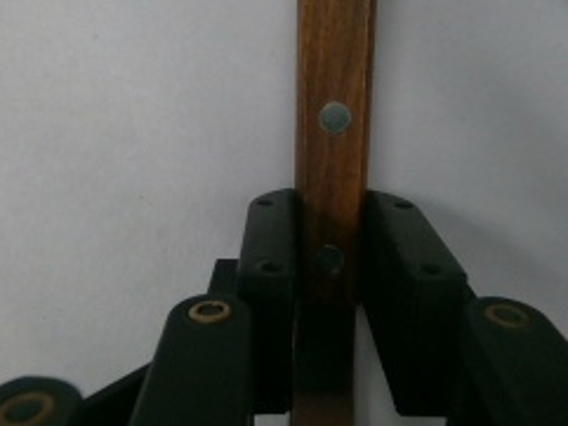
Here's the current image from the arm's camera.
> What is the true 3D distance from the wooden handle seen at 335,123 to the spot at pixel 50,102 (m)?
0.061 m
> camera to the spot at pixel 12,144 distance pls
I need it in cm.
10.6 cm
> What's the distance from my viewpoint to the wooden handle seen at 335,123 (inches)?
3.4 in
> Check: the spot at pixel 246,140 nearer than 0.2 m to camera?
yes
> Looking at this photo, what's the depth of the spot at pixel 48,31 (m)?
0.103 m
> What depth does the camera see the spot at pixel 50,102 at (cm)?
10.5 cm
